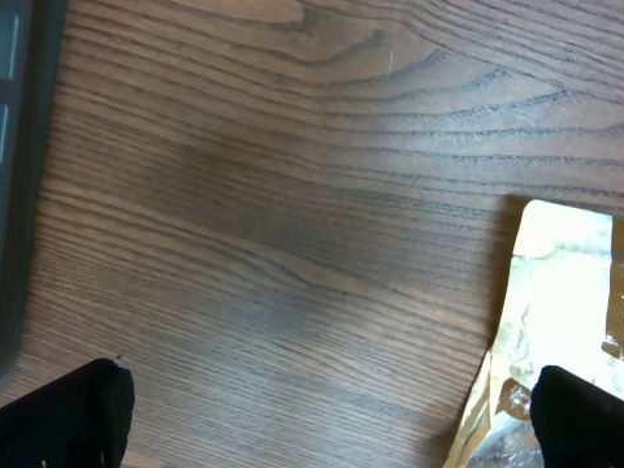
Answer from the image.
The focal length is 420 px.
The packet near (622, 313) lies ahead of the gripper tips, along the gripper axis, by 0.09 m.
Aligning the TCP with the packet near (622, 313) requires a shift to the right.
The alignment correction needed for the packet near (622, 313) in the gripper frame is 0.14 m right and 0.05 m down.
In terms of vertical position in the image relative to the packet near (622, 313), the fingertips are further down.
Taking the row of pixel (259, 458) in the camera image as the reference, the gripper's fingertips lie above it.
